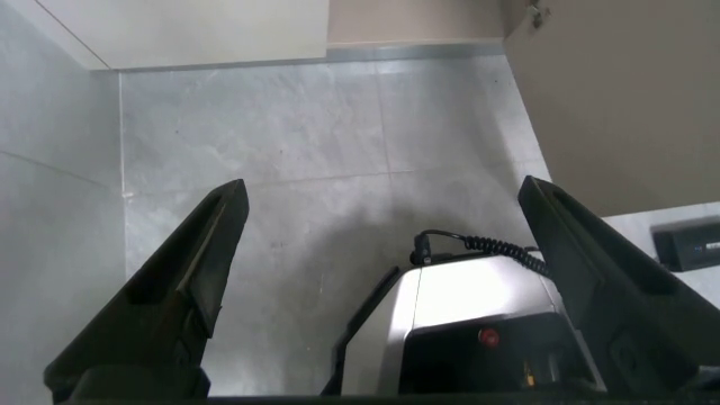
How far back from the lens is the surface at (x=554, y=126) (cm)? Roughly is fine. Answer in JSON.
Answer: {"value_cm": 65}
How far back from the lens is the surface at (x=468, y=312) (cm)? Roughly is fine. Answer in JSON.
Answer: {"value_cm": 55}
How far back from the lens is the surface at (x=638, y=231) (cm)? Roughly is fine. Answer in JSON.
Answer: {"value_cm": 87}
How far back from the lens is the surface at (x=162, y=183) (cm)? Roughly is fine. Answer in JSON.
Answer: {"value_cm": 75}
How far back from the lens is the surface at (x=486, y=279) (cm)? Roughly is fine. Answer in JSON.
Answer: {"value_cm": 55}
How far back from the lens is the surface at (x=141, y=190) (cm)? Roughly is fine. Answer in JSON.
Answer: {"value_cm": 74}
